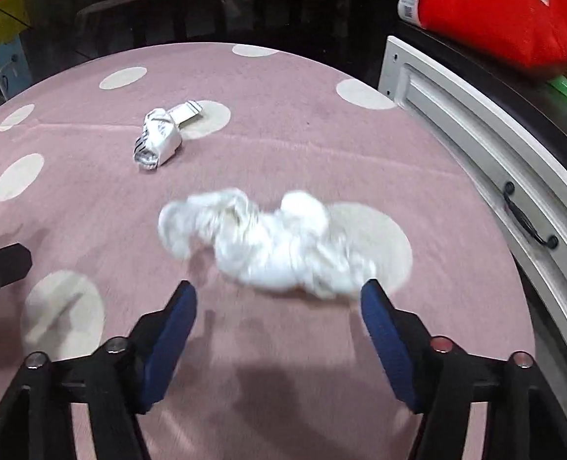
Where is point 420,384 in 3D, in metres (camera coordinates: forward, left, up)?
(0.065, -0.035, -0.041)

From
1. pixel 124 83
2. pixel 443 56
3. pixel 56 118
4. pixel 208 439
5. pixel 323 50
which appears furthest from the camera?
pixel 323 50

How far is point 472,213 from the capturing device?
19.2cm

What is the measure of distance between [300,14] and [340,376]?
1.163 metres

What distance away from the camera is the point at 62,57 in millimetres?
740

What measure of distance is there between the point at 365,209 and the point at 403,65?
39.8cm

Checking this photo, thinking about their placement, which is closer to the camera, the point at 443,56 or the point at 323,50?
the point at 443,56

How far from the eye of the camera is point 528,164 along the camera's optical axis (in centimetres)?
27.6

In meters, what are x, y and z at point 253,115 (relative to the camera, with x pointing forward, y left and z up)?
(0.259, 0.027, 0.103)

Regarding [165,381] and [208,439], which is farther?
[208,439]

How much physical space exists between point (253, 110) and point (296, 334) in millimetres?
206

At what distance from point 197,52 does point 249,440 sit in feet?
1.479

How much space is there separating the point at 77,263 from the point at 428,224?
23.2 cm

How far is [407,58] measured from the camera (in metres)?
0.423

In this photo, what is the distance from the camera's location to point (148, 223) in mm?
182

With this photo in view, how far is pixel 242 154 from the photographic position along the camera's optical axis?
22.5 centimetres

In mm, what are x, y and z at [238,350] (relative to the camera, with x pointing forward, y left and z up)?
(137, 22, -58)

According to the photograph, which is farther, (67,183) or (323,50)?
(323,50)

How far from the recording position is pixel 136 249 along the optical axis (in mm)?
170

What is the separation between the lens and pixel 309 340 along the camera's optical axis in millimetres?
141

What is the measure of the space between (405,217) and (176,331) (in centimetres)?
15.6

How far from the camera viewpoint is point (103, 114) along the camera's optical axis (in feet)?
0.887

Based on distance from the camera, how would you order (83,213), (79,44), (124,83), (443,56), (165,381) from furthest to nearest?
(79,44) → (443,56) → (124,83) → (83,213) → (165,381)
